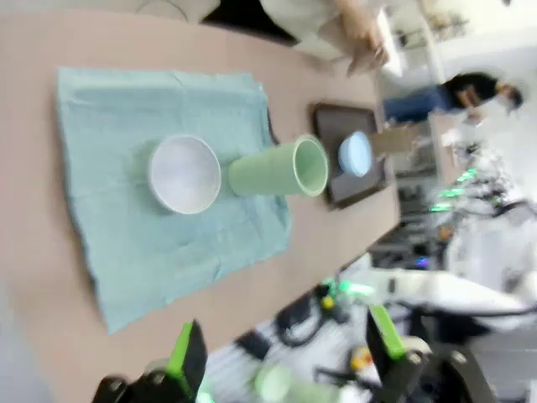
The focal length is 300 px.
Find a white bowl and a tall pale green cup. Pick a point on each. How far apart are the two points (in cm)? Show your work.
White bowl: at (185, 180), depth ~ 48.2 cm
Tall pale green cup: at (289, 168), depth ~ 44.3 cm
Gap across the image ~ 16.5 cm
Depth gap = 48.2 - 44.3 = 3.9 cm
Straight-line distance = sqrt(gap across the image**2 + depth gap**2) = sqrt(16.5**2 + 3.9**2) = 17.0 cm
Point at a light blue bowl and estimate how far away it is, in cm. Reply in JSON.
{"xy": [355, 155], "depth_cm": 84.5}
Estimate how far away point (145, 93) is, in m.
0.43
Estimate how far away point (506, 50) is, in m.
2.33
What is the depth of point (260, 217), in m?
0.62
